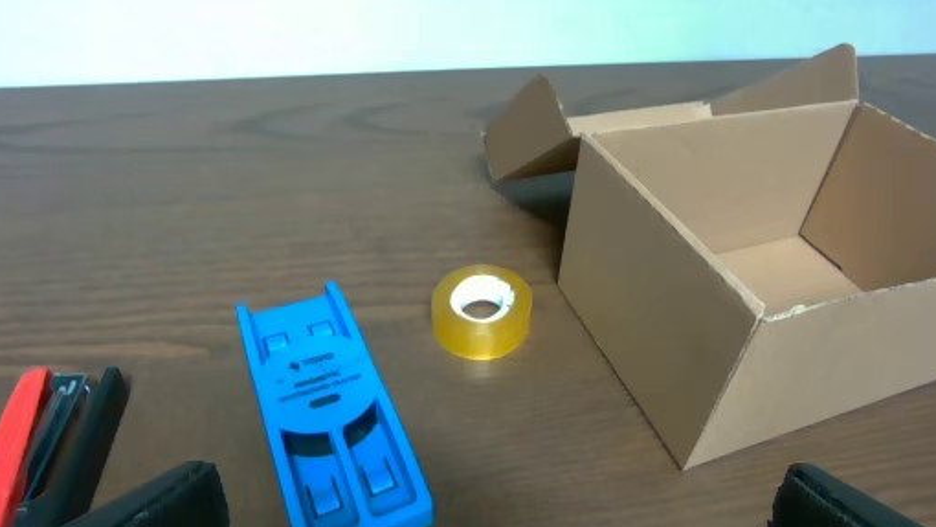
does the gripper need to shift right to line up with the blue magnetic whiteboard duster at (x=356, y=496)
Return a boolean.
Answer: False
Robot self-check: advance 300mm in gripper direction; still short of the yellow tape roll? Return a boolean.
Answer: False
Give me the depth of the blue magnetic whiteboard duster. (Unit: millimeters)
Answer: 230mm.
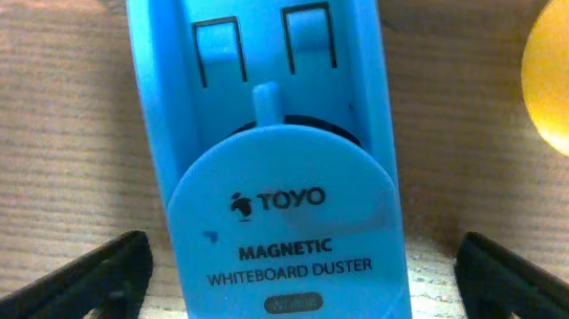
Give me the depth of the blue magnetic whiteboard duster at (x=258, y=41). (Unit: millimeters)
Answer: 83mm.
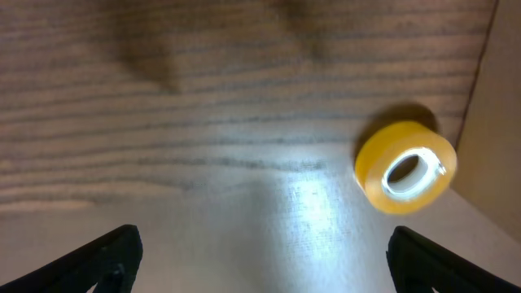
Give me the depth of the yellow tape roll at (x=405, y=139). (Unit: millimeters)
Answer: 148mm.
